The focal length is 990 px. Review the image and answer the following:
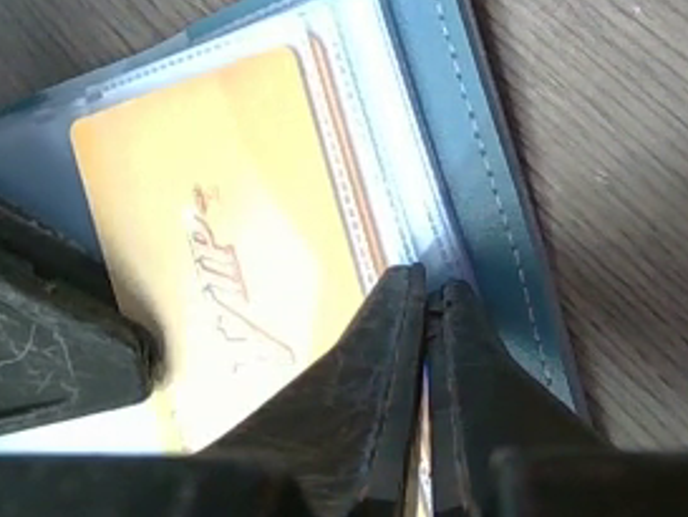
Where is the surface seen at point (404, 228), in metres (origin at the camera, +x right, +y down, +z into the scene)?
(0.009, -0.005, 0.148)

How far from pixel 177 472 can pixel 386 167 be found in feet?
0.36

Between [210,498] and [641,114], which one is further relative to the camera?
[641,114]

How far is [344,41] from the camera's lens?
0.15 m

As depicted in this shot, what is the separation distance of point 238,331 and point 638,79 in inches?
3.16

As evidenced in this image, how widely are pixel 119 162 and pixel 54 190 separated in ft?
0.09

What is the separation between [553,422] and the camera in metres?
0.09

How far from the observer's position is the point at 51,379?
18.1 centimetres

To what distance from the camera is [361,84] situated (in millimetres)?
146

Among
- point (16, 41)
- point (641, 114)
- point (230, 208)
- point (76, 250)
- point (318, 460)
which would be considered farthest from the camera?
point (16, 41)

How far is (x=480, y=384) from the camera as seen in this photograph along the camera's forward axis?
99 mm

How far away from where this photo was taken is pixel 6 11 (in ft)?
0.73

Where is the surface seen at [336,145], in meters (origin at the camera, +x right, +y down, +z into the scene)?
(-0.001, -0.017, 0.151)

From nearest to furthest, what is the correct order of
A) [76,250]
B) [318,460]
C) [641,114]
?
[318,460]
[641,114]
[76,250]

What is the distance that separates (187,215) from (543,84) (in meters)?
0.07

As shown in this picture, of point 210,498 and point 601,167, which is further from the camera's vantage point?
point 601,167

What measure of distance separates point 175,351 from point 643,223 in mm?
89

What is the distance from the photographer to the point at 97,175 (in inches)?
7.12

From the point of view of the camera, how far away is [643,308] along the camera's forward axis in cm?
13.6

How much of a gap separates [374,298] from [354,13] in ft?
0.14

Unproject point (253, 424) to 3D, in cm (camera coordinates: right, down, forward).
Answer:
(-0.8, 1.5, 9.1)

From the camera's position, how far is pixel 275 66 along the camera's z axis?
15.3cm

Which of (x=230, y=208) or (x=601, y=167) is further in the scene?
(x=230, y=208)
